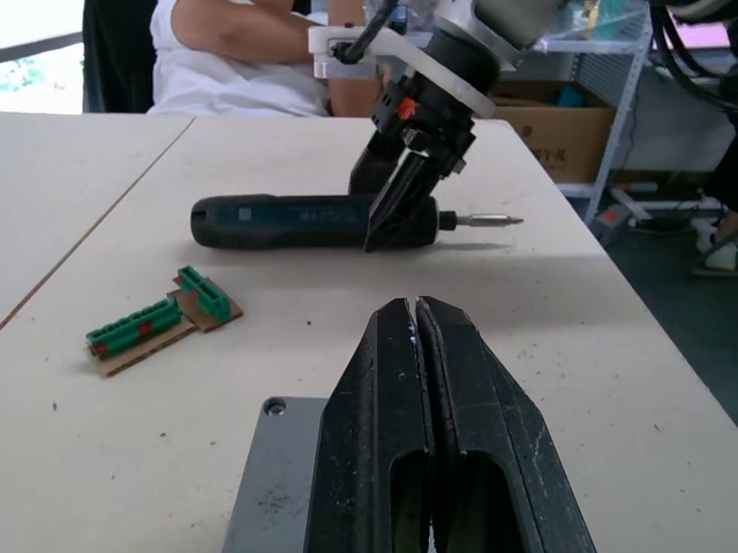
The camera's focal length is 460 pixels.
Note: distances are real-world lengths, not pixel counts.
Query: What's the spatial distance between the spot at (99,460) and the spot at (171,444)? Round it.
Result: 3 cm.
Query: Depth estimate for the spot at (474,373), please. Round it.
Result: 7 cm.
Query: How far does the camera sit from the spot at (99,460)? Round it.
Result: 20 cm.
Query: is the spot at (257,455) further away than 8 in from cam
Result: No.
